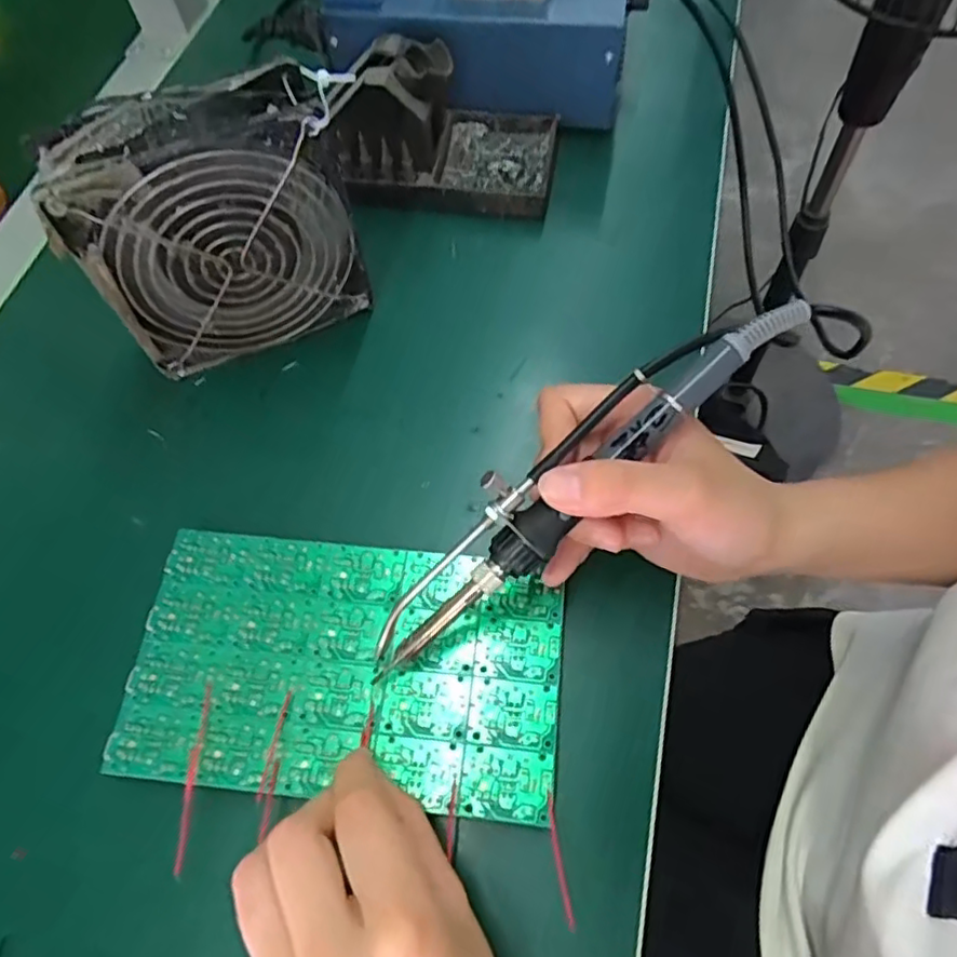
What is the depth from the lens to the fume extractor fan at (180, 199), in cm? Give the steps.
Edges: (49, 244), (343, 179)
Real span parallel to the image plane ≈ 14.5 cm
Span in the image = √((343 − 49)² + (244 − 179)²) = 301 px
Focal length ≈ 670 px
Depth = focal length × real span ÷ span in the image = 670 × 14.5 ÷ 301 = 32.3 cm
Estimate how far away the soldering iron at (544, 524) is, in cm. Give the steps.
Edges: (378, 679), (781, 306)
Real span parallel to the image plane ≈ 20.4 cm
Span in the image = √((781 − 378)² + (679 − 306)²) = 549 px
Depth = focal length × real span ÷ span in the image = 670 × 20.4 ÷ 549 = 24.9 cm
